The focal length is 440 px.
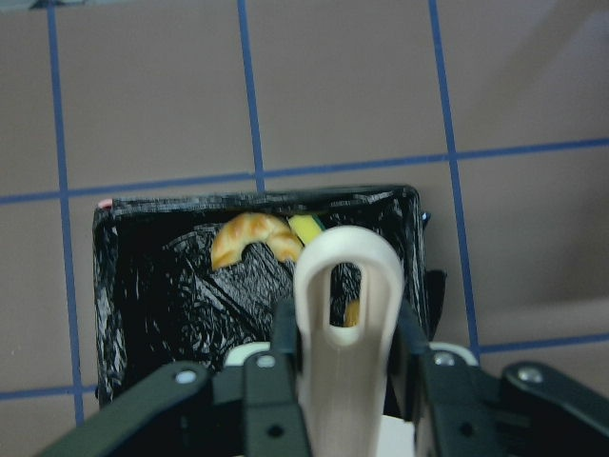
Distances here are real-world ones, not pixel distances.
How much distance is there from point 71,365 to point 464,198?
0.503m

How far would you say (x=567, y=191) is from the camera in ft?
1.730

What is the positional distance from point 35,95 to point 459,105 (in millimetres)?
528

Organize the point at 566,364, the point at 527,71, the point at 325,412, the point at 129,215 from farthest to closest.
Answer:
the point at 527,71
the point at 566,364
the point at 129,215
the point at 325,412

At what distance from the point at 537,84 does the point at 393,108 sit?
0.181 m

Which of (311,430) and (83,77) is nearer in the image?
(311,430)

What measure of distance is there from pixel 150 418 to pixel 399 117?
50.8 centimetres

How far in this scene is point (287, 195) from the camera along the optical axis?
0.475 meters

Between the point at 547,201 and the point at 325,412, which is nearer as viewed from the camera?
the point at 325,412

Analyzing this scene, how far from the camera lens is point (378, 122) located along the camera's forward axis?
1.778ft

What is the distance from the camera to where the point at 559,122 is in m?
0.538

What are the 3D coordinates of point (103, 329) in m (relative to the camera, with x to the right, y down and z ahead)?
(-0.215, 0.107, 0.460)

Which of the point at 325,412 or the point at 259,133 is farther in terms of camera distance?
the point at 259,133

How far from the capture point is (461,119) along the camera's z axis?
0.541m

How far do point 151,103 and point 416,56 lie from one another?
335mm

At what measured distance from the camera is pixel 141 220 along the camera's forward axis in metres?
0.472

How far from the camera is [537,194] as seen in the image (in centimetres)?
52.7

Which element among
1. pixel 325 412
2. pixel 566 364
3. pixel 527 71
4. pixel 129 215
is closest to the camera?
pixel 325 412

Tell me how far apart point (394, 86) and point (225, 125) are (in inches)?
8.44

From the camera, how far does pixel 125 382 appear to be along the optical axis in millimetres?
465

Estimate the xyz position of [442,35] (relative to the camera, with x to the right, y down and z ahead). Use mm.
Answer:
(168, -242, 554)

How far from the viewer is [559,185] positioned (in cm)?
52.9

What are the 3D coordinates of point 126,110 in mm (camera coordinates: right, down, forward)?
(-227, -145, 546)
